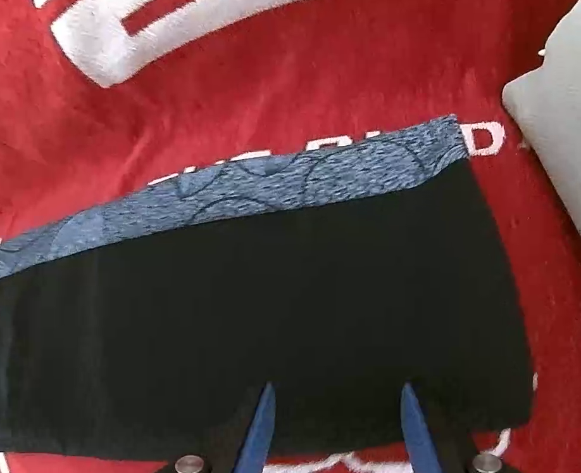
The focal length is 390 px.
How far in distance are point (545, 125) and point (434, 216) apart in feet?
0.246

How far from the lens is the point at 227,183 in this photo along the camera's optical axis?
0.712 feet

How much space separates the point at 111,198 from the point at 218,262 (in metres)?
0.133

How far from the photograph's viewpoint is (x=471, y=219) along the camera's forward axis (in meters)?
0.164

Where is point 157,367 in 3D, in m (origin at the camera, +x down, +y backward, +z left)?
(0.068, -0.194, 0.073)

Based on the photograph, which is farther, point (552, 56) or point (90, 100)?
point (90, 100)

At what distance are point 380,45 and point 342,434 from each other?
204 mm

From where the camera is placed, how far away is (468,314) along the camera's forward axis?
0.485ft

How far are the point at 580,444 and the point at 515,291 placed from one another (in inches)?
3.00

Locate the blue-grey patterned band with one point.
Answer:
(272, 186)

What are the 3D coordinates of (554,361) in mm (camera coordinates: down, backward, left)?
(51, -133, -113)

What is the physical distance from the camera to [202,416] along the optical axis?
0.172 metres

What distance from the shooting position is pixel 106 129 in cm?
26.7

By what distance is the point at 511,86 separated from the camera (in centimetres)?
18.6

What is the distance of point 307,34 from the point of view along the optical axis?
0.203m

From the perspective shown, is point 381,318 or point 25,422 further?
point 25,422

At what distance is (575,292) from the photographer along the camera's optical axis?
5.52 inches
